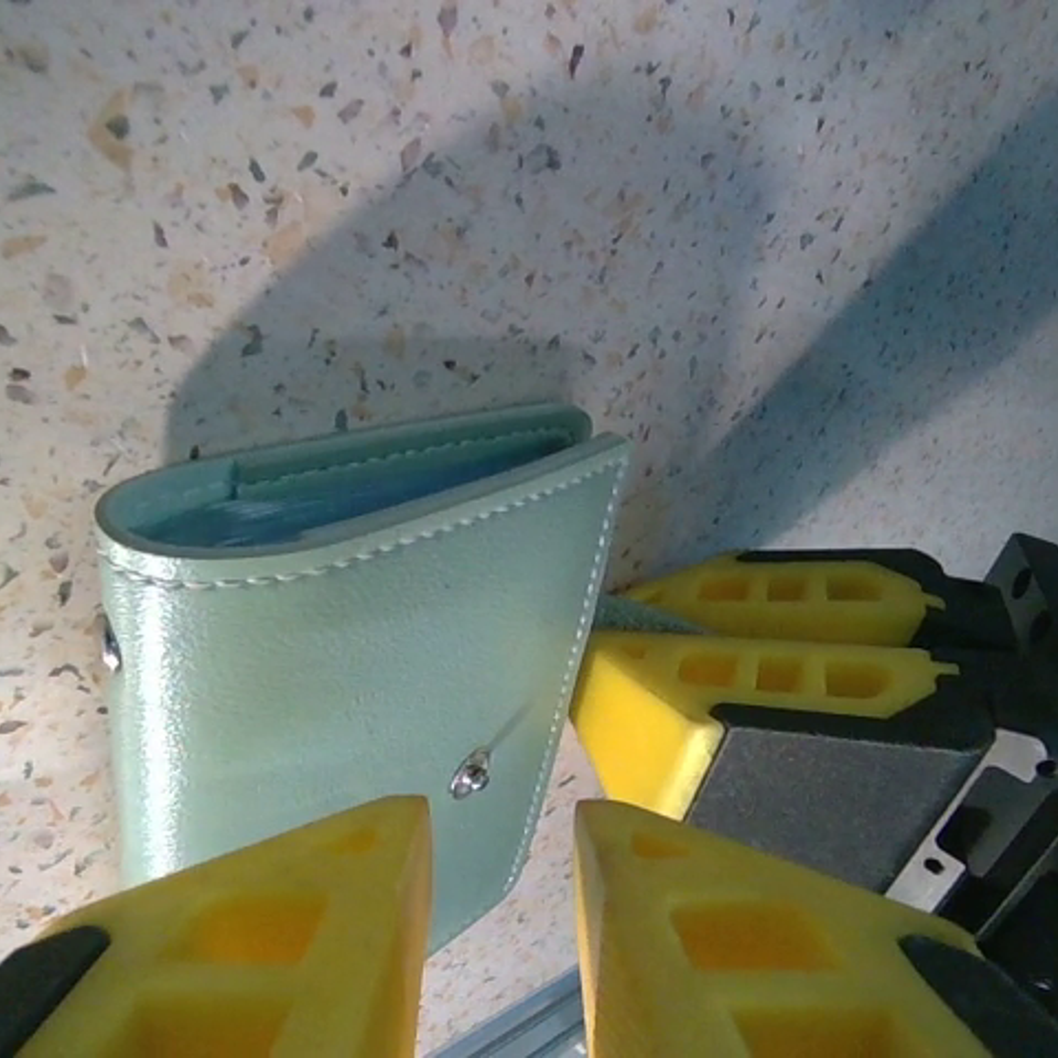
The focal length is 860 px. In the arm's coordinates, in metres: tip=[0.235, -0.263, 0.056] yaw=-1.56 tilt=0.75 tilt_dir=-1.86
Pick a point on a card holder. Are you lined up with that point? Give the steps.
Card holder: pixel (347, 664)
Spot straight below the gripper: (366, 703)
Offset right in the image ≈ -0.001 m
Offset up in the image ≈ 0.008 m
Image right, in the arm's axes = (cos(yaw), sin(yaw)) = (cos(-1.56), sin(-1.56)) = (0.011, -1.000)
Image up, in the arm's axes = (-sin(yaw), cos(yaw)) = (1.000, 0.011)
Move = offset right · image right + offset up · image up = -0.001 · (0.011, -1.000) + 0.008 · (1.000, 0.011) = (0.008, 0.001) m
Target = tip + move = (0.235, -0.263) + (0.008, 0.001) = (0.243, -0.262) m
Distance to move = √(0.008² + 0.001²) = 0.008 m
Lined up (within 0.02 m)? 0.008 < 0.02, so yes
